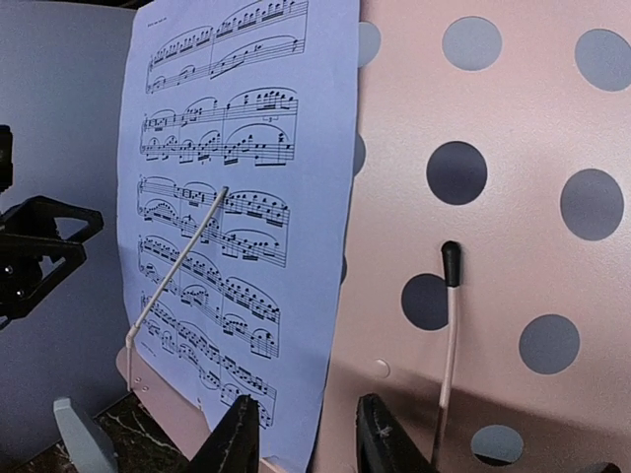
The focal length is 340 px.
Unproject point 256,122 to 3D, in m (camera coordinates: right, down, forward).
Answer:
(-0.022, -0.051, 0.145)

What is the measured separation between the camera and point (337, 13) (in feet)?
0.37

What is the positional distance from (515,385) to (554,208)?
5.7cm

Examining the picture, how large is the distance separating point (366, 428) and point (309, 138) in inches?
4.03

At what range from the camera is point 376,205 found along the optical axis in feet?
0.37

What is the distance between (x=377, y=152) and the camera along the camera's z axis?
0.11 metres

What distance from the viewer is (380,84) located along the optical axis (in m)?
0.11

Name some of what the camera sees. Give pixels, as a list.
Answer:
- black-tipped wire (450, 315)

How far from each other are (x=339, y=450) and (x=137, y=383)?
0.18 m

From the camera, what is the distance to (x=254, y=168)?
0.484ft

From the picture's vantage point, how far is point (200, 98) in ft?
0.56

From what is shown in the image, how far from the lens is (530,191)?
82mm

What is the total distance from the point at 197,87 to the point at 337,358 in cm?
15.9

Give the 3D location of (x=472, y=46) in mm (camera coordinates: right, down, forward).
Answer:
(52, -59, 85)

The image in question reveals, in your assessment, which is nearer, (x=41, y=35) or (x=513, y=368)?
(x=513, y=368)

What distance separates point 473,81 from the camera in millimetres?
88

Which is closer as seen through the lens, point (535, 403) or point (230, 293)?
point (535, 403)

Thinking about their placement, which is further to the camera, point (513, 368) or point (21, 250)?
point (21, 250)
